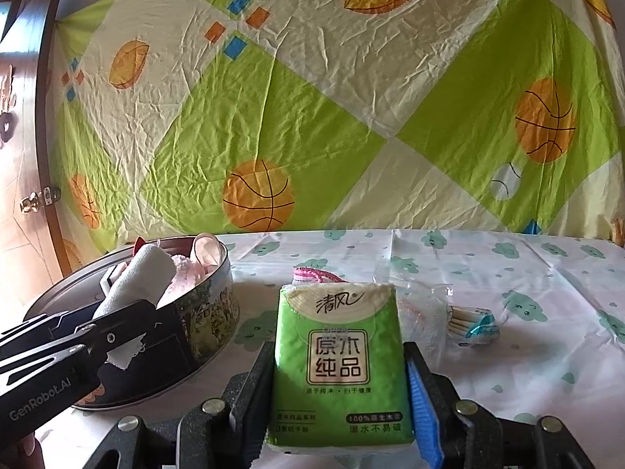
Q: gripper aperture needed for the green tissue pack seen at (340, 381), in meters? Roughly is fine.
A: 0.05 m
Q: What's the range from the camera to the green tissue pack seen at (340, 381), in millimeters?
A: 98 mm
